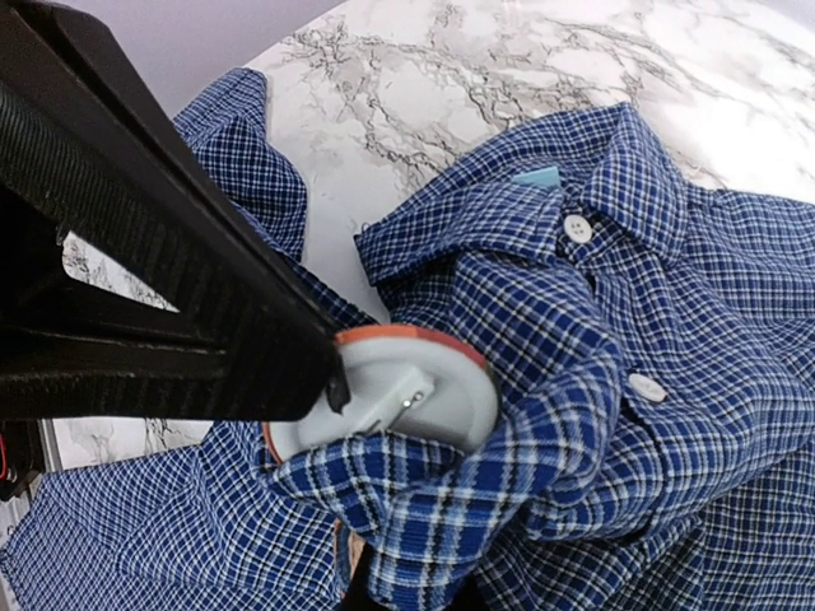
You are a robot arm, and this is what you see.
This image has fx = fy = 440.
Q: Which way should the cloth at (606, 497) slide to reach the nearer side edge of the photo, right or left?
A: Right
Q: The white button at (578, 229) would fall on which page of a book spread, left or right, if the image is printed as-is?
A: Right
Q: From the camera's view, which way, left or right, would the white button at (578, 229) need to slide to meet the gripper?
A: Left
